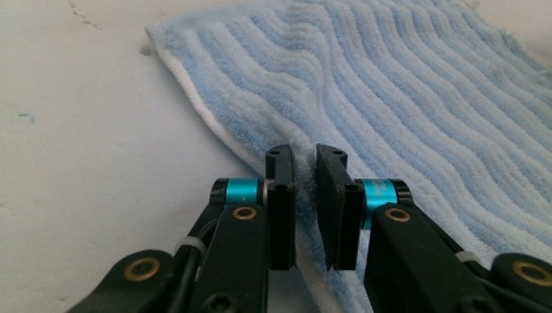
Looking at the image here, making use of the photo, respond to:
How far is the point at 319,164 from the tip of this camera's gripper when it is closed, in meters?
0.018

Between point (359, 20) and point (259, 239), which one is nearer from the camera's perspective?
point (259, 239)

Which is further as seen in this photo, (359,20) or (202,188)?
(359,20)

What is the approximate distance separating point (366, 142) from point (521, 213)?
72mm

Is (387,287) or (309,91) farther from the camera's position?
(309,91)

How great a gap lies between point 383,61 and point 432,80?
33 millimetres

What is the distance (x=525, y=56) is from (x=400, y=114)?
15.2cm

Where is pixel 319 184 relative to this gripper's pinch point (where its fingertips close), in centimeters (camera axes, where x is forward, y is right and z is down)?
(-1.8, 0.5, 0.2)

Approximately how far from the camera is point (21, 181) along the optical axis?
0.099 metres

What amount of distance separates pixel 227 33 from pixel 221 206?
112 mm

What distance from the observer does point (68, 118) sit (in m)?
0.115

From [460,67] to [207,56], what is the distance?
0.169 metres

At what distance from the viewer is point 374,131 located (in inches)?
5.38

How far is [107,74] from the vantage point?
0.430ft

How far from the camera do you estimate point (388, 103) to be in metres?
0.156

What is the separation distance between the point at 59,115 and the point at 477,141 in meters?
0.200

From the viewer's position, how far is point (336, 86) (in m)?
0.155

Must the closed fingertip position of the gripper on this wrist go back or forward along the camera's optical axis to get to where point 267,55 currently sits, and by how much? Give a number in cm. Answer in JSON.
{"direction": "forward", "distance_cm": 3.7}

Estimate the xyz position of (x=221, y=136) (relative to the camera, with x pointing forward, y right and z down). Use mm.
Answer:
(112, -21, -8)

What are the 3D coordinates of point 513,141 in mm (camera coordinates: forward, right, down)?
(163, 138, -9)

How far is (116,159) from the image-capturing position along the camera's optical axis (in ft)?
0.361

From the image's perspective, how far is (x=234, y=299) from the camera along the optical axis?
4.7 cm

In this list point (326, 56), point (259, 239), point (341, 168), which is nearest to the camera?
point (259, 239)

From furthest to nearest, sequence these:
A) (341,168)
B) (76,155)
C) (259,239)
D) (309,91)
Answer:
(309,91)
(76,155)
(341,168)
(259,239)

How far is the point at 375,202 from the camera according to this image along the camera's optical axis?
0.078 meters

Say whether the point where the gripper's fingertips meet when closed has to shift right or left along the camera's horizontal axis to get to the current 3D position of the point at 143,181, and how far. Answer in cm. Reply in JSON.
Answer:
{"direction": "left", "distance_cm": 6.0}

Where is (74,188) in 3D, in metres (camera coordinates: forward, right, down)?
(0.101, -0.073, 0.011)
